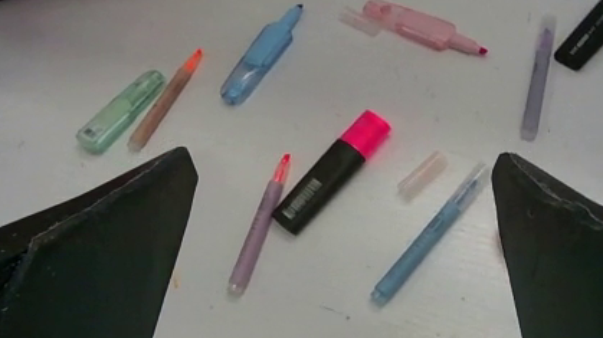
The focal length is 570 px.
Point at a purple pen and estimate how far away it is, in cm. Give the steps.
Position in the image: (255, 239)
Edge pixels: (234, 293), (288, 154)
Apparent size = √((288 − 234)² + (293 − 154)²) = 149 px
Physical size ≈ 10.5 cm
Distance = focal length × physical size ÷ apparent size = 570 × 10.5 ÷ 149 = 40.2 cm
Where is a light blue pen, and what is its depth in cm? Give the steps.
Position in the image: (409, 261)
Edge pixels: (374, 303), (487, 168)
Apparent size = √((487 − 374)² + (303 − 168)²) = 176 px
Physical size ≈ 12.1 cm
Distance = focal length × physical size ÷ apparent size = 570 × 12.1 ÷ 176 = 39.2 cm
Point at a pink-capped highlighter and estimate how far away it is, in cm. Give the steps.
Position in the image: (418, 26)
Edge pixels: (363, 9), (487, 50)
Apparent size = √((487 − 363)² + (50 − 9)²) = 131 px
Physical size ≈ 11.4 cm
Distance = focal length × physical size ÷ apparent size = 570 × 11.4 ÷ 131 = 49.6 cm
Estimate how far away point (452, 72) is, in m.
0.454
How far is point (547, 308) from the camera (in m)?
0.109
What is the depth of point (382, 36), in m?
0.487
